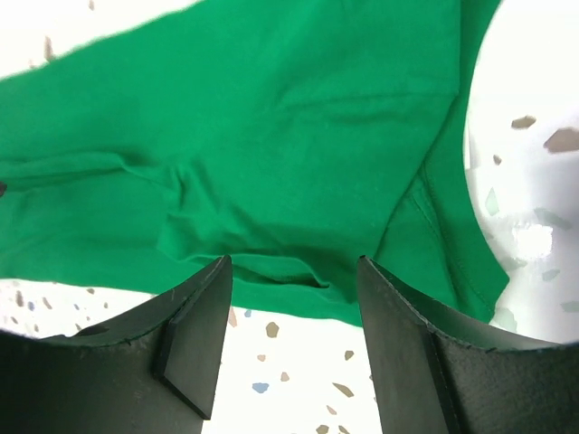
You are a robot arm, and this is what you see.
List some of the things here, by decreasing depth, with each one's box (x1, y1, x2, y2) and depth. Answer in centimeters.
- green cloth: [0, 0, 507, 325]; 22.7 cm
- white speckled plate: [465, 0, 579, 343]; 18.0 cm

